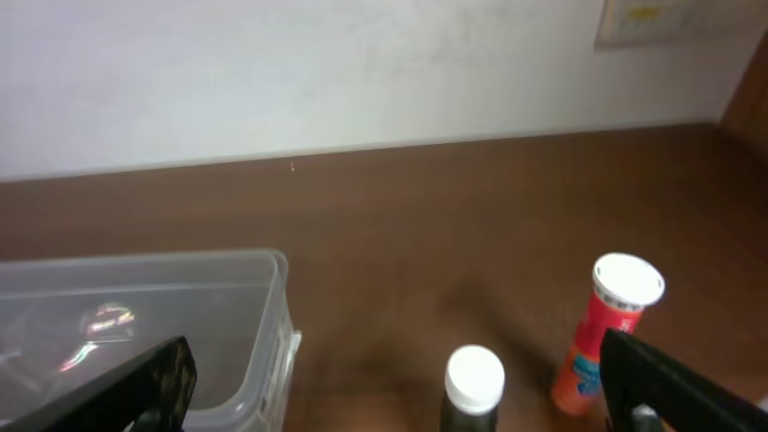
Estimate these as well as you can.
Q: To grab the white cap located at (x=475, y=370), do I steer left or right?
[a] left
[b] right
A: b
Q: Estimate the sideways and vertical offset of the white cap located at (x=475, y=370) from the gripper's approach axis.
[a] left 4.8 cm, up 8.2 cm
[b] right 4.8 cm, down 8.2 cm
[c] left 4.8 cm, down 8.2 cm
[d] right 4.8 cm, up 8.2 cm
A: b
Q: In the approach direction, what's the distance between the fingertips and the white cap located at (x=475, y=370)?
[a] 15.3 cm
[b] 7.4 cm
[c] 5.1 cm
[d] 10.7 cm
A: b
